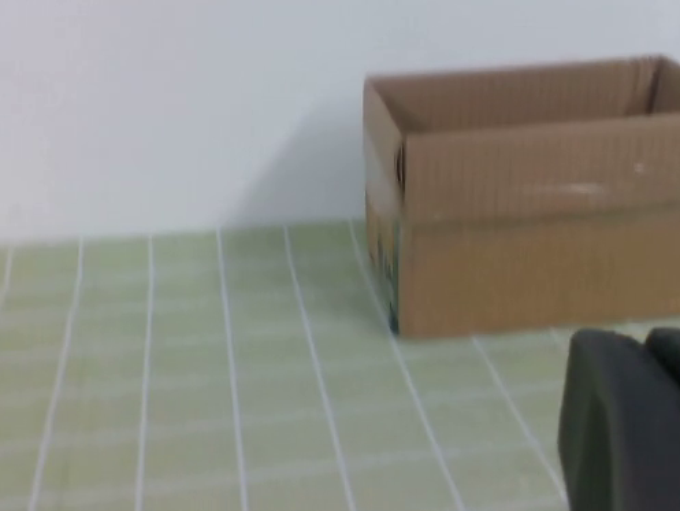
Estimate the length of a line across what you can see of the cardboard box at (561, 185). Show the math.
Physical size: about 16.5 cm
Opposite edges: (553, 65), (572, 323)
Apparent size = sqrt((572 - 553)^2 + (323 - 65)^2) = 259 px
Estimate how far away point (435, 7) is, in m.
0.562
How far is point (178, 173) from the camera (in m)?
0.599
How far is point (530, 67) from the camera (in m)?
0.531
